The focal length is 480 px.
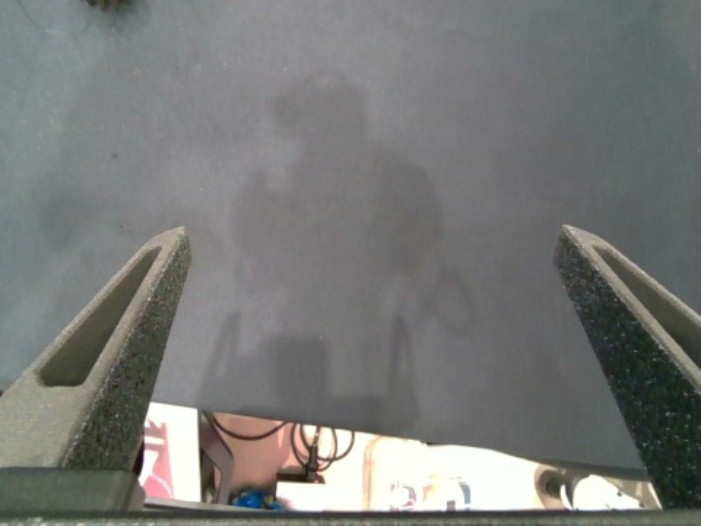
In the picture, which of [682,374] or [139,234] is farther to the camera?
[139,234]

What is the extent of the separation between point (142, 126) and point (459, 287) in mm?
227

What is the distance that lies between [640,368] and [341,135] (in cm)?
25.1

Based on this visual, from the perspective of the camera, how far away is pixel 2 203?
27.4 centimetres

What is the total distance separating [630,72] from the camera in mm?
352

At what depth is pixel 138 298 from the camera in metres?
0.094

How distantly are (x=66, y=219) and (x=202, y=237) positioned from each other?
0.082 meters

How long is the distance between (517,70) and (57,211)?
0.318 meters

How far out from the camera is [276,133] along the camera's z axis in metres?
0.306

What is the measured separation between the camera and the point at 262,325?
291 millimetres

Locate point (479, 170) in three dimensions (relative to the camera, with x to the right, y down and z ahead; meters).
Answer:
(0.087, -0.063, 0.325)

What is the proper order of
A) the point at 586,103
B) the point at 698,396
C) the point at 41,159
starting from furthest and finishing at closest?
the point at 586,103, the point at 41,159, the point at 698,396

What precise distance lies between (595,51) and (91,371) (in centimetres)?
39.0

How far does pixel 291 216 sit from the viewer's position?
301 mm

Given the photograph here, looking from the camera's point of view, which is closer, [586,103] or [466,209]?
[466,209]

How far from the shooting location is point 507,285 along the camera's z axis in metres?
0.319

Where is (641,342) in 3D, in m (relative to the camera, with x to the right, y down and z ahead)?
(0.055, 0.015, 0.091)

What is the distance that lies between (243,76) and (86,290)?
0.166m

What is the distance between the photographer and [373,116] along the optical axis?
31.7 cm

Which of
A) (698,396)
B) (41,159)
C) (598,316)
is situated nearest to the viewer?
(698,396)

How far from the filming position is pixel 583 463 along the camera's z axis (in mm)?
315

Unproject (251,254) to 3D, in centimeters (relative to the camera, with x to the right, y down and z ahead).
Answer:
(-6.2, -0.5, 29.5)

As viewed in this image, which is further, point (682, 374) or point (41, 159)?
point (41, 159)
